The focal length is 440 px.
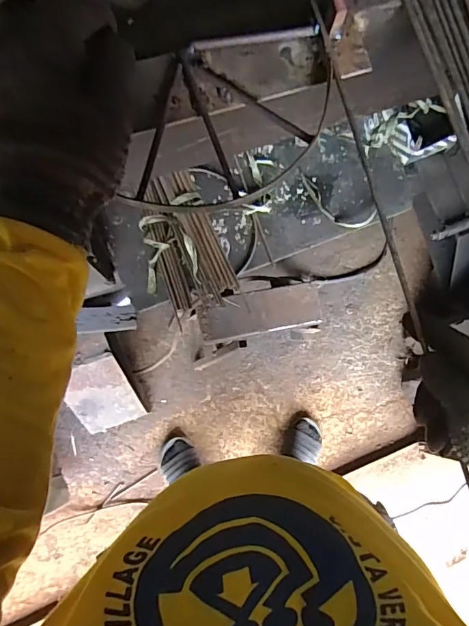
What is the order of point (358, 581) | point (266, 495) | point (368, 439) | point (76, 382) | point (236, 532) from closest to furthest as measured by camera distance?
1. point (358, 581)
2. point (236, 532)
3. point (266, 495)
4. point (76, 382)
5. point (368, 439)

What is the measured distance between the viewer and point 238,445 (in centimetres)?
127.0

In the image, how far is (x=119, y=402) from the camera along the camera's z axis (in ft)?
3.786

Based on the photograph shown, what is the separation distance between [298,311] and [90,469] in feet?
2.473

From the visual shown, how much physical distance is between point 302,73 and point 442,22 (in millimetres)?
127

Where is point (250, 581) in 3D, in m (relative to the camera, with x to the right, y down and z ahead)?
(0.010, 0.162, 0.240)

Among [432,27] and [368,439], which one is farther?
[368,439]

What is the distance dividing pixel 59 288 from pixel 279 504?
0.208 metres

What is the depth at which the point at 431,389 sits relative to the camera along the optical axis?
1.088ft

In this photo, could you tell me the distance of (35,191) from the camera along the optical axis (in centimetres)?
32.0

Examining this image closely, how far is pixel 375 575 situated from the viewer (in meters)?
0.247

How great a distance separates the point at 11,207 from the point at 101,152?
0.219 feet

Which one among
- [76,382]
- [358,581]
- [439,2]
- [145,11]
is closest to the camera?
[358,581]

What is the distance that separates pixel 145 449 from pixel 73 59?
3.629 ft

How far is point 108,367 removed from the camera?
109.2 centimetres

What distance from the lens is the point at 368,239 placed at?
1.350 meters

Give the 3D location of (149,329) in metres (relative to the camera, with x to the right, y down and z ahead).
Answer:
(-0.227, 0.070, 1.307)

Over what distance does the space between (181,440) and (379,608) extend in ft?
3.550

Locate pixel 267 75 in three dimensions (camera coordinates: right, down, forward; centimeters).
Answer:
(3.1, -17.6, 38.9)

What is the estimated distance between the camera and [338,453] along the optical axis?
1.257m

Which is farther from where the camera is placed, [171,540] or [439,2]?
[439,2]

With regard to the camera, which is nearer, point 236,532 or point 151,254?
point 236,532

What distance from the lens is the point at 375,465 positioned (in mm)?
1263
